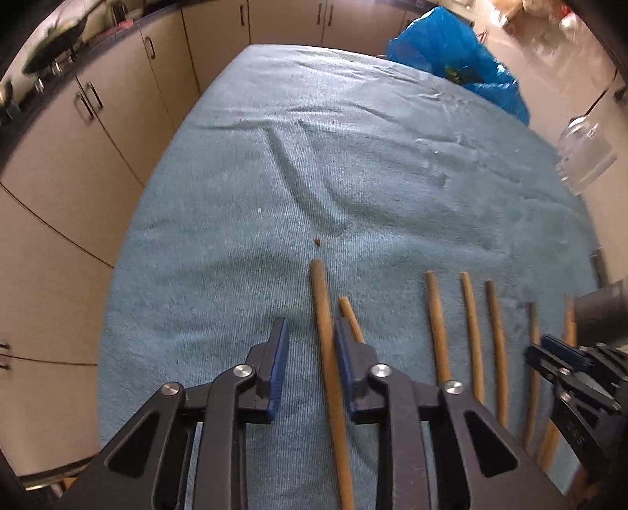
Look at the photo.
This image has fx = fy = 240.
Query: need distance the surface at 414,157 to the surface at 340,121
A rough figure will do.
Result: 3 inches
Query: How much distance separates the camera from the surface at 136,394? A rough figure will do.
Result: 4 inches
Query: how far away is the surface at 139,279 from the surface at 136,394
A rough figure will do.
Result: 3 inches
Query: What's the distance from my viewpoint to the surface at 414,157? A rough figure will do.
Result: 7 inches
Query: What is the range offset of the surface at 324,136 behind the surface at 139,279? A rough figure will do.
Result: 2 inches
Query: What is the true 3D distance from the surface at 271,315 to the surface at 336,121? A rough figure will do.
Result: 7 inches
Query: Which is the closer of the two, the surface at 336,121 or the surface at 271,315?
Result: The surface at 271,315
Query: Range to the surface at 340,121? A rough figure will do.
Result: 7 inches
